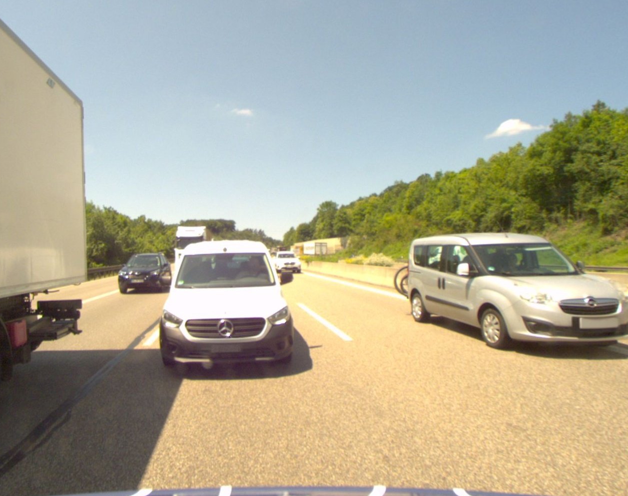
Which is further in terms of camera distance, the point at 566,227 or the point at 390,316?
the point at 566,227

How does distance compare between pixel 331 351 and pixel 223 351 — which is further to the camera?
pixel 331 351

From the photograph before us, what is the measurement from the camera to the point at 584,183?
51.9 m

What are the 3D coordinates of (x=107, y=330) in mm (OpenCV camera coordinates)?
(-4738, 1884, 9588)

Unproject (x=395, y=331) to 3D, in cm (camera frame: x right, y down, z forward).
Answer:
(153, 172, 972)

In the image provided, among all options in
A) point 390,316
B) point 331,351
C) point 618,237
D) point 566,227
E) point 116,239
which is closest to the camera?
point 331,351

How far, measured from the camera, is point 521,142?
7906cm

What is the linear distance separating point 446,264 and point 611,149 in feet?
161

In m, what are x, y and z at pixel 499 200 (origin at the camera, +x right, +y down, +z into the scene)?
(22.29, -5.82, 63.25)

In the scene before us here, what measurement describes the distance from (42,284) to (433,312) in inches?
283

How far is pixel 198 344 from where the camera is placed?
5.48m

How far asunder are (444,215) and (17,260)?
258 feet

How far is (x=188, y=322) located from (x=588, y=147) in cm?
5571

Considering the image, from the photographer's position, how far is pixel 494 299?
25.1ft

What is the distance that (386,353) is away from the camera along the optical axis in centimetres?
762

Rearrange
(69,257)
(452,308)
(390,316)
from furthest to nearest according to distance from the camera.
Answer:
1. (390,316)
2. (452,308)
3. (69,257)

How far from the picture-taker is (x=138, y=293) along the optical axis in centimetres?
1897

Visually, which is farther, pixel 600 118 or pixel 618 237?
pixel 600 118

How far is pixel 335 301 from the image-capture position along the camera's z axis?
15.4 m

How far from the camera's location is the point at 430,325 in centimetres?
1053

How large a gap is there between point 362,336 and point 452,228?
244 ft

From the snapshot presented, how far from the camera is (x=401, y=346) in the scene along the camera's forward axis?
8.20m

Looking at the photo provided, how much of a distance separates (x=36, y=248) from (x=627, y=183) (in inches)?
2192
